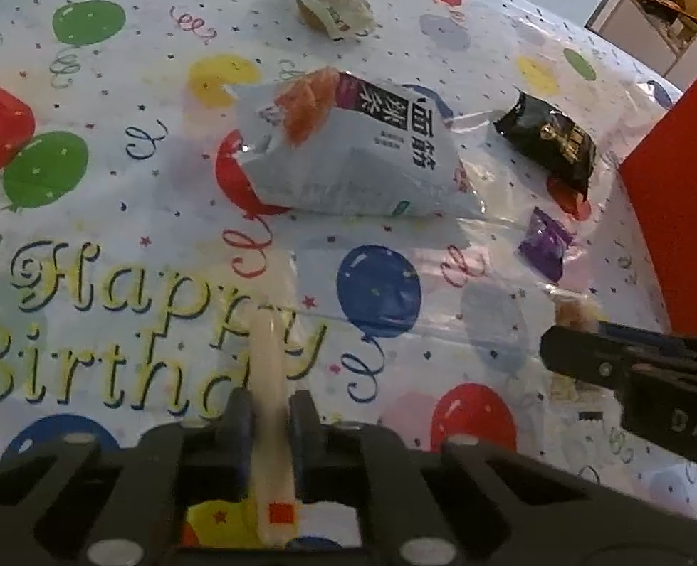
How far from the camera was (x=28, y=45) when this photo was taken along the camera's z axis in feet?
0.726

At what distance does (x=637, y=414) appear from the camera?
0.141 metres

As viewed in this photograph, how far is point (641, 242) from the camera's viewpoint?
0.330m

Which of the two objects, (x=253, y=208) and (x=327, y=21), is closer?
(x=253, y=208)

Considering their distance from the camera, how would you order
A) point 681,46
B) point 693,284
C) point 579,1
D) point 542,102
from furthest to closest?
point 681,46, point 579,1, point 542,102, point 693,284

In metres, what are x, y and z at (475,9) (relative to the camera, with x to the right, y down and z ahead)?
(0.122, -0.244, 0.426)

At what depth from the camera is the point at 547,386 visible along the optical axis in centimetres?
23.1

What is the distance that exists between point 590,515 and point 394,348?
0.476ft

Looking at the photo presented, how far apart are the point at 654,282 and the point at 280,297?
25.5 centimetres

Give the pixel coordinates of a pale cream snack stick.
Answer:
(270,397)

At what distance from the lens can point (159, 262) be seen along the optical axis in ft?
0.627

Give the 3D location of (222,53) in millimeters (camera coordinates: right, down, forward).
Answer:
(-67, -127, 268)

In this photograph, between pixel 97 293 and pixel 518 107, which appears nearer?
pixel 97 293

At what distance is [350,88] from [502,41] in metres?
0.273

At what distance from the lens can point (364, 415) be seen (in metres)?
0.190

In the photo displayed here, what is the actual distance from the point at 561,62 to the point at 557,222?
0.769 ft

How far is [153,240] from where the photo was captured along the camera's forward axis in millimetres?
195

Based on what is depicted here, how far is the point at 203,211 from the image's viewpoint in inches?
8.27
